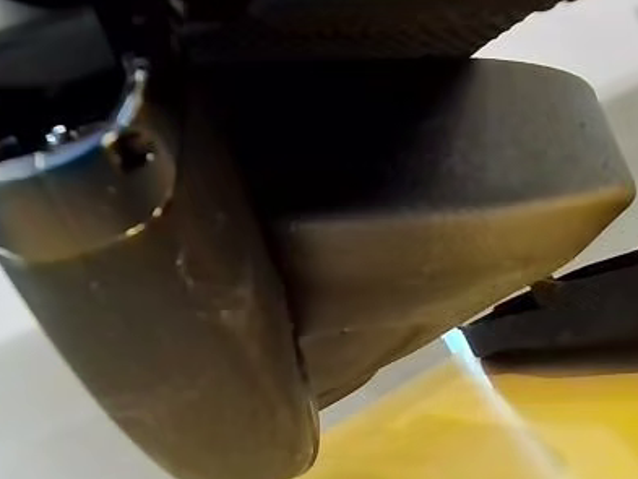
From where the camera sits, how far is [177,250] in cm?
5.4

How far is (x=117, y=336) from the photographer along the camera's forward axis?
0.196 ft

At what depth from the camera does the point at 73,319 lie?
5.7 cm

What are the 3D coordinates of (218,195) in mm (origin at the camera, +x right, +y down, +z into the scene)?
(-12, -5, 58)

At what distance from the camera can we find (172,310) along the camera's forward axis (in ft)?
0.193

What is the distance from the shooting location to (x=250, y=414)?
0.240 ft

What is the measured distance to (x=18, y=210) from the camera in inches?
1.93

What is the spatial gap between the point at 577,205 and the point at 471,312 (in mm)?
25

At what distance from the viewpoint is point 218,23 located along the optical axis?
5.6cm

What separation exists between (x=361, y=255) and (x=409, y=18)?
3.2 centimetres

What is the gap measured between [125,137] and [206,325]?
1.00 inches

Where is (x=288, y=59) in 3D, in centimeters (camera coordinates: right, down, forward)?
(-0.4, -2.5, 6.8)

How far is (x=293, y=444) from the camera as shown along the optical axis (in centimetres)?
8.1

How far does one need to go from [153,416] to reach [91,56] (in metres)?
0.049

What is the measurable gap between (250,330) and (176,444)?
1.00 inches

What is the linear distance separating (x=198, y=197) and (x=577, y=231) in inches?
2.59

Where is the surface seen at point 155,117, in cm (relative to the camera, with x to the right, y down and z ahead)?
(-1.7, -1.3, 5.1)

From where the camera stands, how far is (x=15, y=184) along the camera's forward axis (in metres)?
0.048
